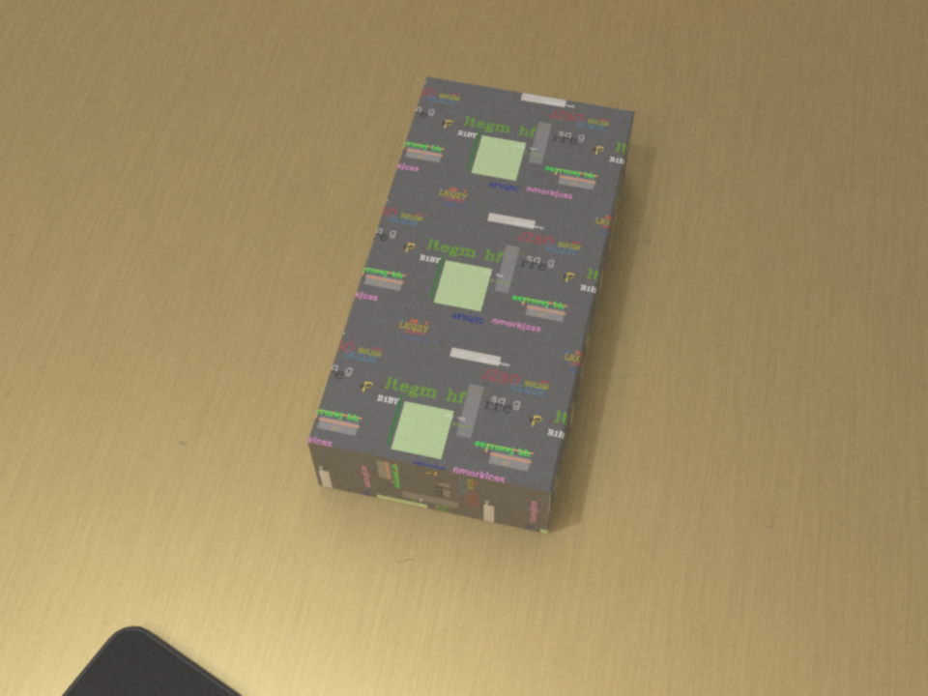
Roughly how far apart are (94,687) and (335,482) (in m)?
0.11

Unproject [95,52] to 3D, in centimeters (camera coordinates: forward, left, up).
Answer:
(61.8, 17.2, 13.8)

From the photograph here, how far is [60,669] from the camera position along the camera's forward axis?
470mm

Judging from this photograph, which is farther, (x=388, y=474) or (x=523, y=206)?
(x=523, y=206)

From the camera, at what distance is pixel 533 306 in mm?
498

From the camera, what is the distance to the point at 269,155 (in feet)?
1.92

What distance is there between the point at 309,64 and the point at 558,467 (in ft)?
0.80

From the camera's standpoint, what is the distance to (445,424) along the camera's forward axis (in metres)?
0.47

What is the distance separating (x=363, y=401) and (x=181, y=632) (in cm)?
10.6

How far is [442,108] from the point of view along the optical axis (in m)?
0.55

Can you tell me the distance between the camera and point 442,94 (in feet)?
1.81

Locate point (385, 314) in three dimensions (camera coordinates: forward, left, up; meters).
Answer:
(0.497, 0.030, 0.013)

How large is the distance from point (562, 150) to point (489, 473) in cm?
14.6

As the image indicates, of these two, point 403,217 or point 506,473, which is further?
point 403,217

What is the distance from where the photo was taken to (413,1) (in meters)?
0.63

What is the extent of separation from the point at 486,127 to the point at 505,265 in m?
0.07

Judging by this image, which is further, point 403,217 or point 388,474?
point 403,217

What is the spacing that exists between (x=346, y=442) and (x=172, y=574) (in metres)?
0.08

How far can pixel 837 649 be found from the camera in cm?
47.0

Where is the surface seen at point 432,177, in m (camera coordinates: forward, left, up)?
(0.529, 0.013, 0.068)

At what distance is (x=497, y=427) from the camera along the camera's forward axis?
1.550 ft
